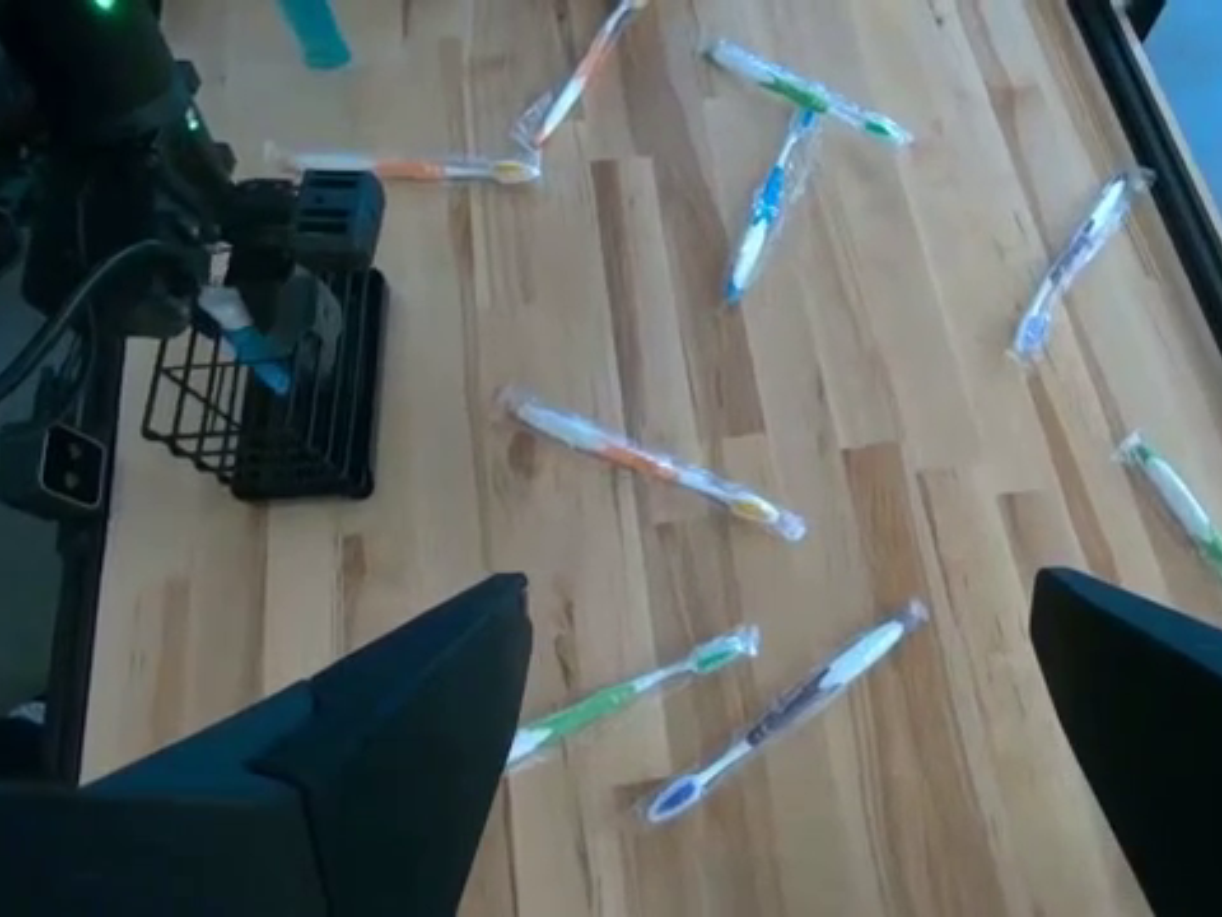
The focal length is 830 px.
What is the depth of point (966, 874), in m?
0.438
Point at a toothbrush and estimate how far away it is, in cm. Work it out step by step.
Position in the image: (869, 648)
Opposite edges: (647, 821), (925, 607)
Size in the image = sqrt((925 - 647)^2 + (821 - 607)^2) = 351 px
Real size: about 19.8 cm
Distance from the camera = focal length * real size / size in the image = 830 * 19.8 / 351 = 46.8 cm
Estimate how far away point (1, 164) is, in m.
0.294
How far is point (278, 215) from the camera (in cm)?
38.8
